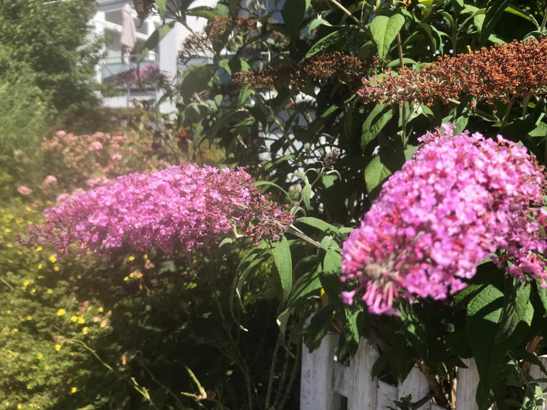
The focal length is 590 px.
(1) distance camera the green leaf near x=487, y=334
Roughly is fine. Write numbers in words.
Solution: eighteen inches
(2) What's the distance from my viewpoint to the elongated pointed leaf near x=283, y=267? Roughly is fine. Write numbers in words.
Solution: nineteen inches
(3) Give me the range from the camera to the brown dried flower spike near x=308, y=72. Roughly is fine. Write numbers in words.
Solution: twenty-three inches
